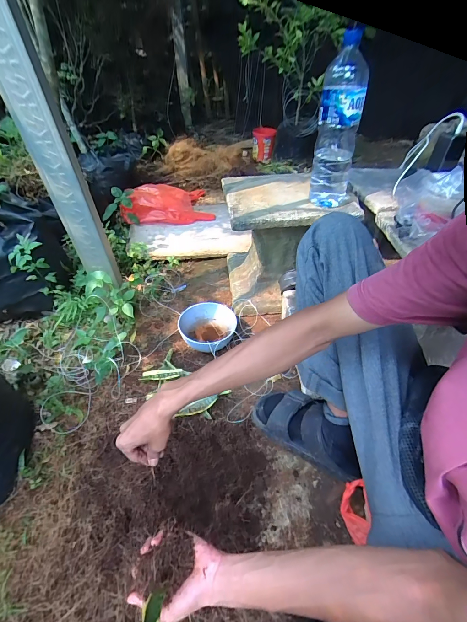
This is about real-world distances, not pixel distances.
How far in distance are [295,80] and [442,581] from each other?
5.519ft

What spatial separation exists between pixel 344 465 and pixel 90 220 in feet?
2.361

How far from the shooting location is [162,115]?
6.188 feet

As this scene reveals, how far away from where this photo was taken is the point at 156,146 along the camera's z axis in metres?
1.694

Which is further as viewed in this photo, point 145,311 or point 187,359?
point 145,311

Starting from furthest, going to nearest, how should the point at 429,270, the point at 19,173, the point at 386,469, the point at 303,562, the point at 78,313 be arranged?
the point at 19,173, the point at 78,313, the point at 386,469, the point at 303,562, the point at 429,270

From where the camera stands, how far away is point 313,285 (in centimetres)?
47.0

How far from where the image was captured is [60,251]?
1009mm

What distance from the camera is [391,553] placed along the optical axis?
31.9 cm

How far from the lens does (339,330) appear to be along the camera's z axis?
0.374 m

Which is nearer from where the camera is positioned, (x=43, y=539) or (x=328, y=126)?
(x=43, y=539)

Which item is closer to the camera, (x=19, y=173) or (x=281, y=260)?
(x=281, y=260)

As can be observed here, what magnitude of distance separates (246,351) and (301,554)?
0.788 ft

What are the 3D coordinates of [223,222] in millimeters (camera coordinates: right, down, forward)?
(-40, -362, 1263)

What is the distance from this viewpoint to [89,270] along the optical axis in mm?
805

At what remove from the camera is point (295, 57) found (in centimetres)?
131.2

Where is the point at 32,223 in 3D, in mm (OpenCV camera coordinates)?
(-563, -246, 865)

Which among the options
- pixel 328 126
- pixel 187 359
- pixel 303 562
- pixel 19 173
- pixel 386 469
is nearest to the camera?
pixel 303 562

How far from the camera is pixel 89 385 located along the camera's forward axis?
742mm

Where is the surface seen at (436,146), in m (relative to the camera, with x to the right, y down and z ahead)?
(0.525, -0.426, 0.799)

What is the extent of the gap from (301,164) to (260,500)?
158.5 centimetres

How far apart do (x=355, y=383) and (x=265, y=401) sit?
263 millimetres

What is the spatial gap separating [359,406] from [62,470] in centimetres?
56.0
